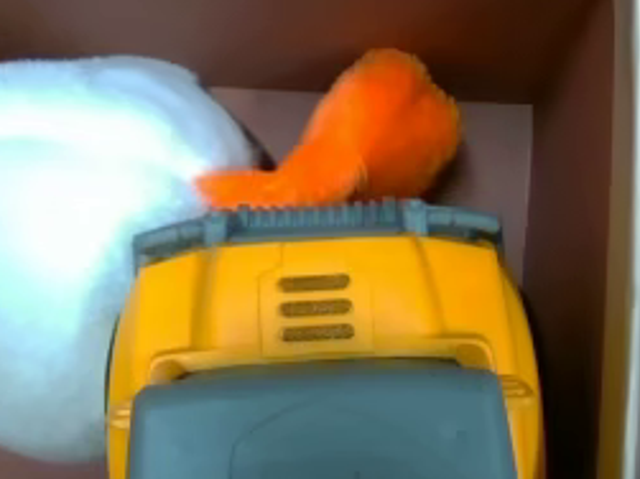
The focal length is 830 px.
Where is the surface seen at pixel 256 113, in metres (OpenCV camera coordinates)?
(-0.014, -0.028, 0.185)

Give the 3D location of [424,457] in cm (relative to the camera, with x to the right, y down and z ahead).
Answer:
(1.0, 2.1, 7.9)

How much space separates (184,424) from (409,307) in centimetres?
2.8

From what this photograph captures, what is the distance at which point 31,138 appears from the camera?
134 mm

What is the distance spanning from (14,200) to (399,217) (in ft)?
0.210

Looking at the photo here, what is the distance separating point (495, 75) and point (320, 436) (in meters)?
0.102

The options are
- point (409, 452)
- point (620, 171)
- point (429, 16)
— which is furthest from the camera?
point (429, 16)

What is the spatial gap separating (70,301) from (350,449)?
0.209ft

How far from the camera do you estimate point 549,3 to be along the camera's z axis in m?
0.129

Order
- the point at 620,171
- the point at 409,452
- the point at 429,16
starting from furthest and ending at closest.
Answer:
the point at 429,16, the point at 620,171, the point at 409,452

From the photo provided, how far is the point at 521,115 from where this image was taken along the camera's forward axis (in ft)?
0.591

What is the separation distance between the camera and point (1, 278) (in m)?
0.129

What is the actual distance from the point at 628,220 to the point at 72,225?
0.265 feet

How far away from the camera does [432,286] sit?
0.312 feet

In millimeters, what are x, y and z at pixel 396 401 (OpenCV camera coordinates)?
(8, 16, 81)

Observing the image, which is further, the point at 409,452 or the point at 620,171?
the point at 620,171

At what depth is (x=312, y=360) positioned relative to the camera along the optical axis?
8.9cm

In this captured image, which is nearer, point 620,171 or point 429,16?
point 620,171

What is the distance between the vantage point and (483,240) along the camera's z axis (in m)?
0.105

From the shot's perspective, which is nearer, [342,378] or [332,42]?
[342,378]

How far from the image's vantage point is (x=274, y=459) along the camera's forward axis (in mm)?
80

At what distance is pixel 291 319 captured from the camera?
9.3 cm
